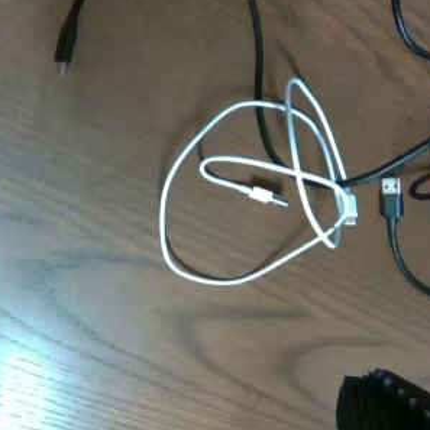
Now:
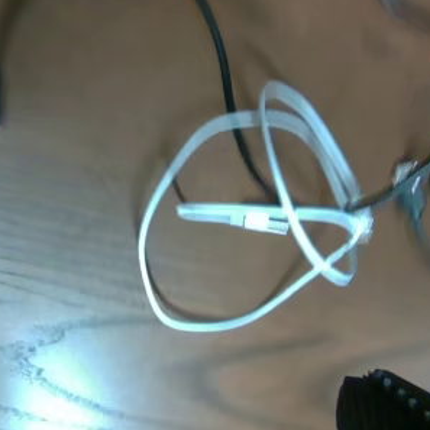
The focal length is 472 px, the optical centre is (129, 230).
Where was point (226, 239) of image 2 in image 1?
[234, 205]
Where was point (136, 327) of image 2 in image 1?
[143, 269]
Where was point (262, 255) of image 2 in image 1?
[260, 227]
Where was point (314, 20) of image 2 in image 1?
[339, 37]
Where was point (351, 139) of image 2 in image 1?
[351, 143]
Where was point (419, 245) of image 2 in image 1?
[392, 248]
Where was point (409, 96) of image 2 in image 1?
[404, 117]
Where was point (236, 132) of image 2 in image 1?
[259, 115]
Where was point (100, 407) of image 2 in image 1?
[96, 336]
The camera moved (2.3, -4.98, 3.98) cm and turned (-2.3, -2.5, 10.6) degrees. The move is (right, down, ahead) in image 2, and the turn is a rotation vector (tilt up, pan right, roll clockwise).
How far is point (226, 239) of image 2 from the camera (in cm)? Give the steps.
In image 1: (234, 205)
Lens distortion: small
With the camera's turn undone = (234, 205) rotated by (2.3, 2.5, -10.6) degrees = (248, 165)
Disparity in y = 165 - 239 = -74 px
Pixels from centre = 165 - 230 = -65 px
Depth = (focal length · move down - pixels from centre · move ahead) / disparity = (472 · (-4.98) - (-65) · 3.98) / (-74) = (-2350.56 - (-258.7)) / (-74) = -2091.86 / (-74) = 28.3 cm
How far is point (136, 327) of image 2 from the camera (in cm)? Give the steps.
In image 1: (143, 269)
Lens distortion: small
With the camera's turn undone = (143, 269) rotated by (2.3, 2.5, -10.6) degrees = (169, 245)
Disparity in y = 245 - 327 = -82 px
Pixels from centre = 245 - 230 = 15 px
Depth = (focal length · move down - pixels from centre · move ahead) / disparity = (472 · (-4.98) - 15 · 3.98) / (-82) = (-2350.56 - 59.7) / (-82) = -2410.26 / (-82) = 29.4 cm
